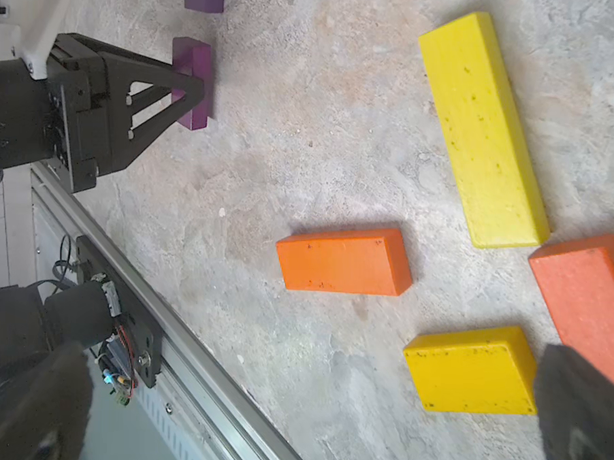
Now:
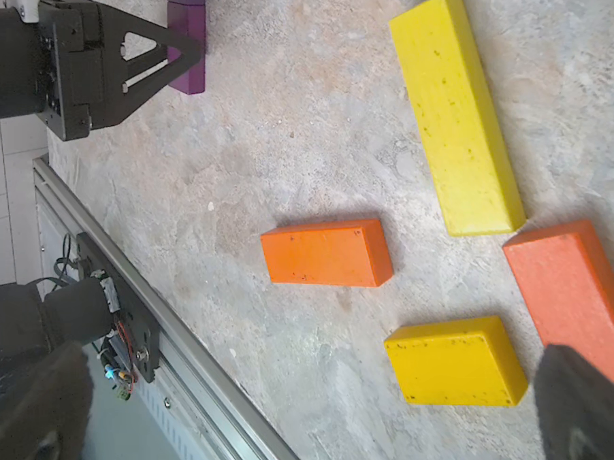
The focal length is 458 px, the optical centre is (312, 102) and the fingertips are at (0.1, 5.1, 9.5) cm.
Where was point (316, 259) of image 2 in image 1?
[334, 267]
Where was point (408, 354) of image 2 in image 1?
[428, 362]
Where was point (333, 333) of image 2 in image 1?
[347, 340]
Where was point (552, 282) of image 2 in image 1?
[577, 294]
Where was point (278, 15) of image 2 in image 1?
[300, 26]
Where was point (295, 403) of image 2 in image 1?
[305, 410]
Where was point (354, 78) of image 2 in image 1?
[378, 91]
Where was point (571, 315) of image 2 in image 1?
[596, 327]
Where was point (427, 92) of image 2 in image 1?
[455, 107]
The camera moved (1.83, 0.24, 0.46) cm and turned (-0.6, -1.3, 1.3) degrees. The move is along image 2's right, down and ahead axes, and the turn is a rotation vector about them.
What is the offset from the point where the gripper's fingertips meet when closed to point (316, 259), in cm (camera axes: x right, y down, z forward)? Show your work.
In image 1: (334, 267)
Lens distortion: small
Corrected for the turn = (334, 267) rotated by (0.6, 1.3, -1.3) degrees = (348, 261)
Parallax in x = 348 - 316 = 32 px
Pixels from centre = 348 - 312 = 36 px
Depth = (focal length · move right - pixels from centre · move ahead) / parallax = (458 · 1.83 - 36 · 0.46) / 32 = (838.14 - 16.56) / 32 = 821.58 / 32 = 25.7 cm
Right of the camera ≈ 0.2 cm
Down from the camera ≈ 8.2 cm
From the fingertips = (right, down, depth) - fingertips = (0.2, 8.2, 25.7) - (0.1, 5.1, 9.5) = (0.1, 3.1, 16.2) cm
Would closing now pinch that exact spot? no
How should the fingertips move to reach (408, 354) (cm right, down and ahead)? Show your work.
In image 1: (428, 362)
Lens distortion: small
Corrected for the turn = (428, 362) rotated by (0.6, 1.3, -1.3) degrees = (444, 354)
Parallax in x = 444 - 408 = 36 px
Pixels from centre = 444 - 312 = 132 px
Depth = (focal length · move right - pixels from centre · move ahead) / parallax = (458 · 1.83 - 132 · 0.46) / 36 = (838.14 - 60.72) / 36 = 777.42 / 36 = 21.6 cm
Right of the camera ≈ 4.5 cm
Down from the camera ≈ 11.1 cm
From the fingertips = (right, down, depth) - fingertips = (4.5, 11.1, 21.6) - (0.1, 5.1, 9.5) = (4.4, 6.0, 12.1) cm
Would closing now pinch that exact spot? no
